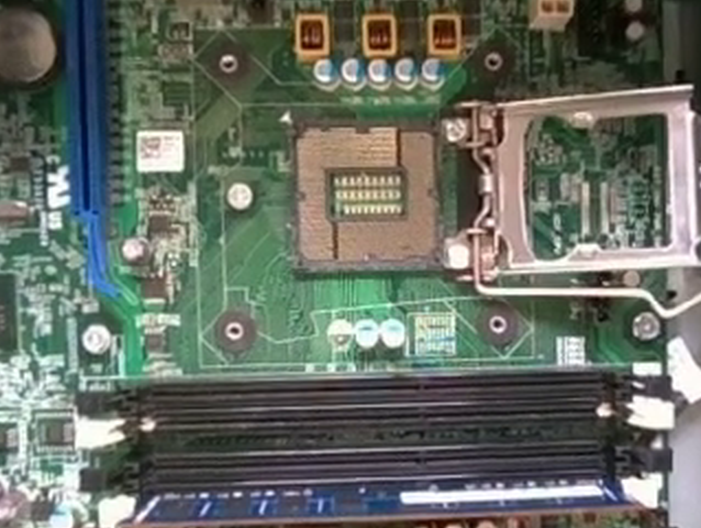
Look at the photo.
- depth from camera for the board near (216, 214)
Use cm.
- 24.8cm.
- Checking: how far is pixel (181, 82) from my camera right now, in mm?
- 248mm.
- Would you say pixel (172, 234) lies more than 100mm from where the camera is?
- Yes.
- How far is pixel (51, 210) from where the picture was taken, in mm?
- 249mm.
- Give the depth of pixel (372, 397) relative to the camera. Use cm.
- 24.2cm.
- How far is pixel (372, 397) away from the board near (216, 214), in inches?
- 2.7in.
